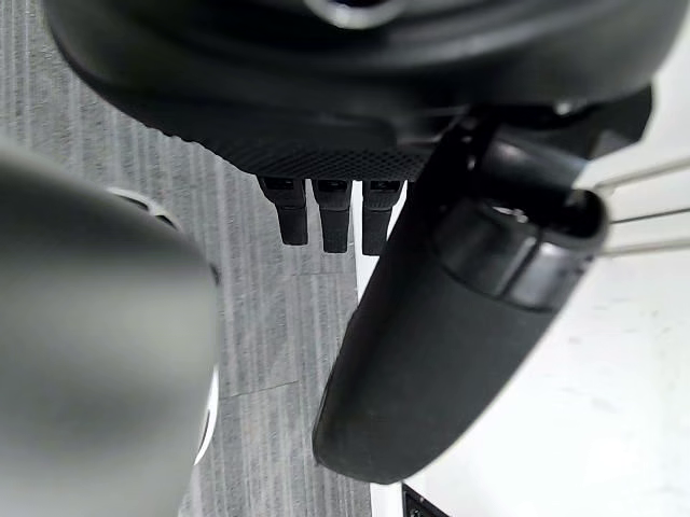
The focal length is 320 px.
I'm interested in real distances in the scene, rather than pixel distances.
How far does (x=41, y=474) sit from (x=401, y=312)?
0.274 ft

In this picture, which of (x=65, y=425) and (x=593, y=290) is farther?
(x=593, y=290)

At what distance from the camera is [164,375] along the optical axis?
0.102m

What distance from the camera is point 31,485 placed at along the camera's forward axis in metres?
0.063

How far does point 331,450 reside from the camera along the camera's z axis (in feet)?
0.219

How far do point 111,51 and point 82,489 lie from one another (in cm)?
9.1

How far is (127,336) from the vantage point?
0.302ft

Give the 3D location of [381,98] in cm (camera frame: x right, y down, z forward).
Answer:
(0.3, -2.3, 4.2)

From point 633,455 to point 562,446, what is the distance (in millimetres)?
68

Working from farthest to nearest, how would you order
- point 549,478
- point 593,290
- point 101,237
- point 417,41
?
point 549,478, point 593,290, point 101,237, point 417,41

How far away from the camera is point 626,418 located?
0.982 ft

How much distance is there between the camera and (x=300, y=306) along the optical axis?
2.065ft

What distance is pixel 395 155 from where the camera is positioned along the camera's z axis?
0.075 metres

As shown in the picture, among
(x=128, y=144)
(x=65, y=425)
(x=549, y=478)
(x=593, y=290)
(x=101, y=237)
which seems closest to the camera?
(x=65, y=425)

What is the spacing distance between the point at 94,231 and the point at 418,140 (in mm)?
103

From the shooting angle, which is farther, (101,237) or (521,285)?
(101,237)

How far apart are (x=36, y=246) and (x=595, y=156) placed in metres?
0.116

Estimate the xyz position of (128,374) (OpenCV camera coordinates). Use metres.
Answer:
(-0.064, 0.028, 0.089)

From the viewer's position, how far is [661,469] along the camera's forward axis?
27.7cm

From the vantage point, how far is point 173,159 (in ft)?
1.730

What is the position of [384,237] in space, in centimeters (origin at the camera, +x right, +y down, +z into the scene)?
(1.2, -1.8, 16.1)

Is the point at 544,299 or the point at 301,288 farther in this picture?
the point at 301,288
